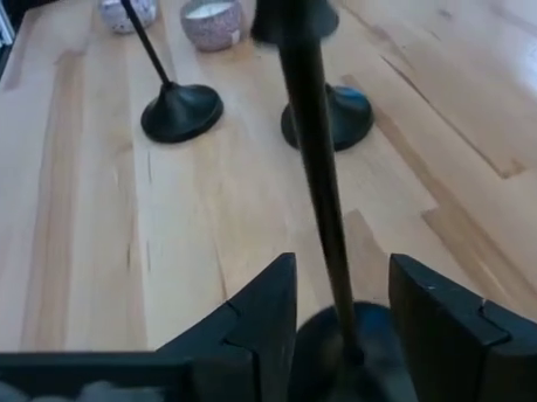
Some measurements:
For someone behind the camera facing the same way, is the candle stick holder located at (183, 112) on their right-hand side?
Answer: No
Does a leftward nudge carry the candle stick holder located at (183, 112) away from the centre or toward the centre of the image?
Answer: Away from the centre
